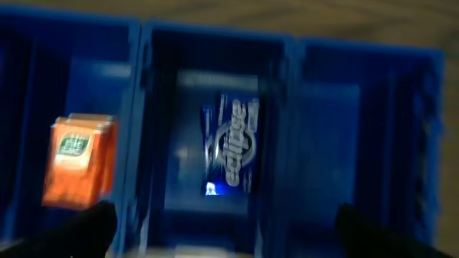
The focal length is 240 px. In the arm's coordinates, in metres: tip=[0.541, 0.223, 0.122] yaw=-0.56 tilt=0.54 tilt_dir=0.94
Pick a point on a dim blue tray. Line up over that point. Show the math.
Dim blue tray: at (290, 107)
Spot straight below the gripper: (225, 176)
Gap right in the image ≈ 0.039 m
Gap up in the image ≈ 0.048 m
Image right, in the arm's axes = (cos(yaw), sin(yaw)) = (cos(-0.56), sin(-0.56)) = (0.847, -0.531)
Image up, in the arm's axes = (-sin(yaw), cos(yaw)) = (0.531, 0.847)
Move = gap right × image right + gap up × image up = 0.039 × (0.847, -0.531) + 0.048 × (0.531, 0.847) = (0.059, 0.020) m
Target = tip + move = (0.541, 0.223) + (0.059, 0.020) = (0.600, 0.243) m
Distance to move = √(0.059² + 0.020²) = 0.062 m
Lined up already (within 0.02 m)? 0.062 ≥ 0.02, so no
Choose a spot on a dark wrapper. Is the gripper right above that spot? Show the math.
Dark wrapper: at (231, 144)
Spot straight below the gripper: (225, 176)
Gap right in the image ≈ 0.004 m
Gap up in the image ≈ 0.024 m
Image right, in the arm's axes = (cos(yaw), sin(yaw)) = (cos(-0.56), sin(-0.56)) = (0.847, -0.531)
Image up, in the arm's axes = (-sin(yaw), cos(yaw)) = (0.531, 0.847)
Move = gap right × image right + gap up × image up = 0.004 × (0.847, -0.531) + 0.024 × (0.531, 0.847) = (0.016, 0.018) m
Target = tip + move = (0.541, 0.223) + (0.016, 0.018) = (0.557, 0.241) m
Distance to move = √(0.016² + 0.018²) = 0.024 m
Lined up (within 0.02 m)? 0.024 ≥ 0.02, so no
